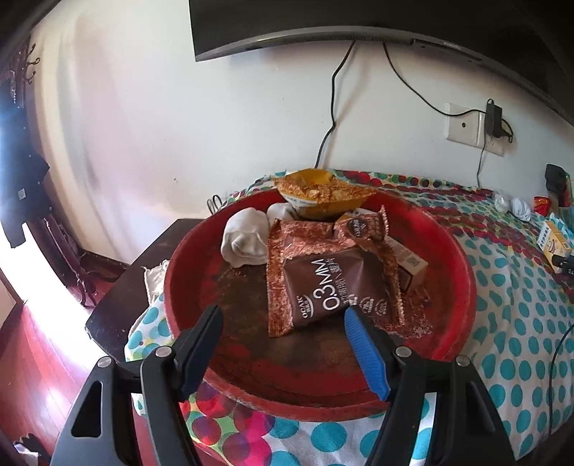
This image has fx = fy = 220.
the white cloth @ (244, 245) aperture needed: 5 centimeters.
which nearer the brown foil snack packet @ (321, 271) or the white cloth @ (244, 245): The brown foil snack packet.
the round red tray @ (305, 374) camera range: 15 centimeters.
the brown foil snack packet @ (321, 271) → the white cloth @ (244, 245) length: 10 centimeters.
